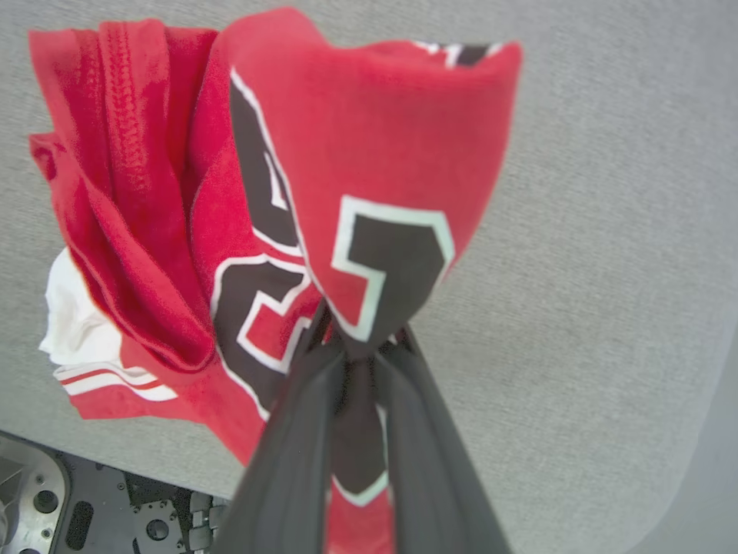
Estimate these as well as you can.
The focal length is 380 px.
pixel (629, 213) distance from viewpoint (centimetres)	21.2
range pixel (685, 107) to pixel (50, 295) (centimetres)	34.4
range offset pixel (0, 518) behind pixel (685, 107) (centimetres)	10.0
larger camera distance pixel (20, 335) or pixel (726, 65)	pixel (726, 65)
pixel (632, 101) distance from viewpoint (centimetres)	21.0
